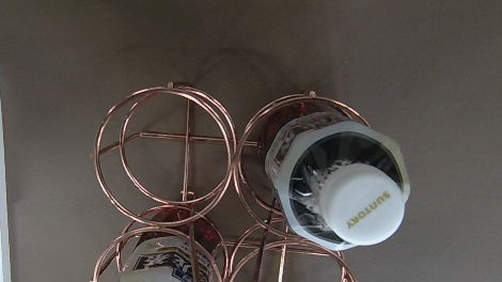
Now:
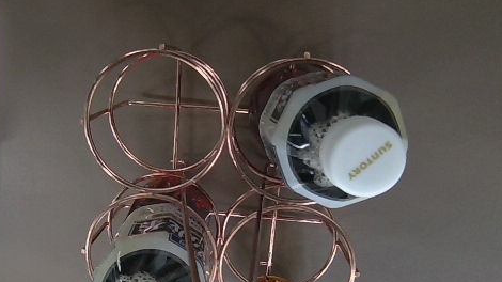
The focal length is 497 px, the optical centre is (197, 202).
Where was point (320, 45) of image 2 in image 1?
[323, 75]
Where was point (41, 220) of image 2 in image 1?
[61, 275]
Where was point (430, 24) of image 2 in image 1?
[429, 50]
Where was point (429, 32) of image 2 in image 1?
[429, 58]
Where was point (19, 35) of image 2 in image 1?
[24, 99]
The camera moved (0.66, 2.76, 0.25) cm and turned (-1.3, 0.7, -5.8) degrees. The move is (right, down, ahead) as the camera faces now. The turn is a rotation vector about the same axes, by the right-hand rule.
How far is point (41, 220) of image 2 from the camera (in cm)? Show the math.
In image 1: (61, 275)
Lens distortion: small
With the camera's turn undone = (61, 275) rotated by (1.3, -0.7, 5.8) degrees = (49, 249)
Disparity in y = 249 − 220 = 29 px
Pixels from centre = 249 − 202 = 47 px
Depth = (focal length × move down − pixels from centre × move ahead) ÷ disparity = (497 × 2.76 − 47 × 0.25) ÷ 29 = (1371.72 − 11.75) ÷ 29 = 1359.97 ÷ 29 = 46.9 cm
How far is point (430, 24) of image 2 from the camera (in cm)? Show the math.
In image 1: (429, 50)
Lens distortion: small
With the camera's turn undone = (429, 50) rotated by (1.3, -0.7, 5.8) degrees = (438, 63)
Disparity in y = 63 − 24 = 39 px
Pixels from centre = 63 − 202 = -139 px
Depth = (focal length × move down − pixels from centre × move ahead) ÷ disparity = (497 × 2.76 − (-139) × 0.25) ÷ 39 = (1371.72 − (-34.75)) ÷ 39 = 1406.47 ÷ 39 = 36.1 cm
